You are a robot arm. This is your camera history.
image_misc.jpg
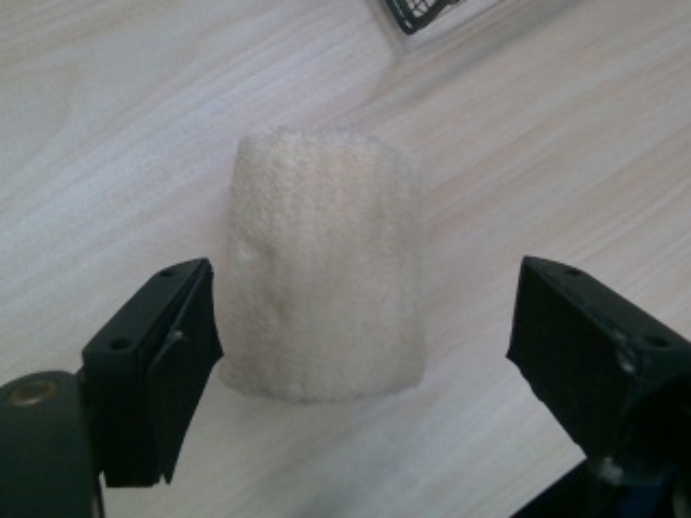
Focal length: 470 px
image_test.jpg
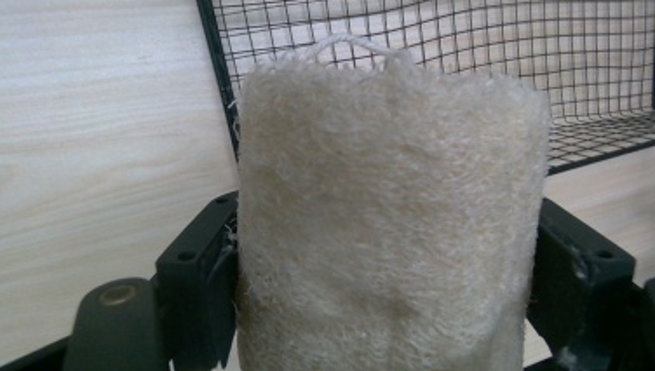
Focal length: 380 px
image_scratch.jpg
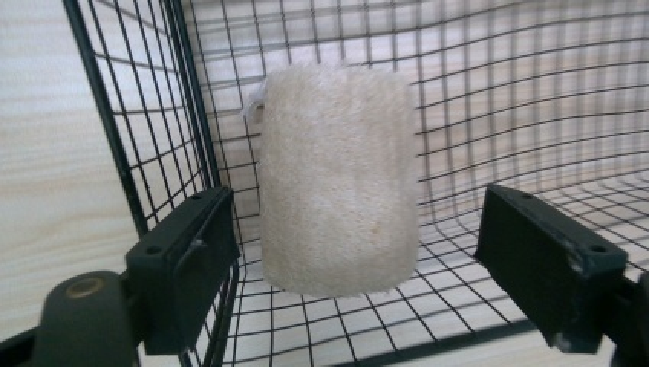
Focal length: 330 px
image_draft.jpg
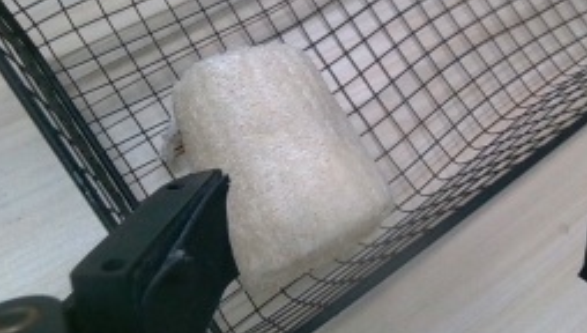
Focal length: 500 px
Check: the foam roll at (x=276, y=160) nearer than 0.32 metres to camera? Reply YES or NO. YES
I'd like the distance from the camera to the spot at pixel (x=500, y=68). 0.264 metres
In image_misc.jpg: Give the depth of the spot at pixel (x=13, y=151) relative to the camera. 0.158 metres
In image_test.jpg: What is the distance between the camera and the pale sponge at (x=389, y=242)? 0.064 metres
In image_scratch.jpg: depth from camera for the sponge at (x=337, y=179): 0.106 metres
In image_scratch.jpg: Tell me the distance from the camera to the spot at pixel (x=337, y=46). 0.157 metres
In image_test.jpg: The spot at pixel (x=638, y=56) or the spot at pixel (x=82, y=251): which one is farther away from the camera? the spot at pixel (x=638, y=56)
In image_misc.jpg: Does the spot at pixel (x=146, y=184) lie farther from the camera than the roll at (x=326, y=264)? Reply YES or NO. YES
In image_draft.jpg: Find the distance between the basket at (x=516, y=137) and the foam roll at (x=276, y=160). 0.144 metres
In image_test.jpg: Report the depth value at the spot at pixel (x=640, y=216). 0.349 metres
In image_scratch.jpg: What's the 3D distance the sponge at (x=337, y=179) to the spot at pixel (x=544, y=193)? 0.156 metres
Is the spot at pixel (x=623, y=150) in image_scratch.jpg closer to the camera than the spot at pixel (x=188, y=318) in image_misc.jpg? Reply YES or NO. NO
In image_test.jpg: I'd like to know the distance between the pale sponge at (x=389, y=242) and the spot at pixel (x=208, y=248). 0.034 metres
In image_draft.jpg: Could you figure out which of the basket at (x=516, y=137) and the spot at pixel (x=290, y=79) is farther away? the basket at (x=516, y=137)
